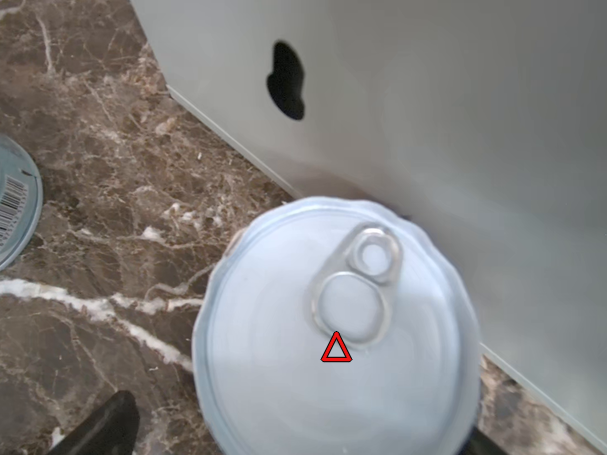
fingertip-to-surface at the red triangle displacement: right 0.7 in, up 1.3 in, back 0.3 in
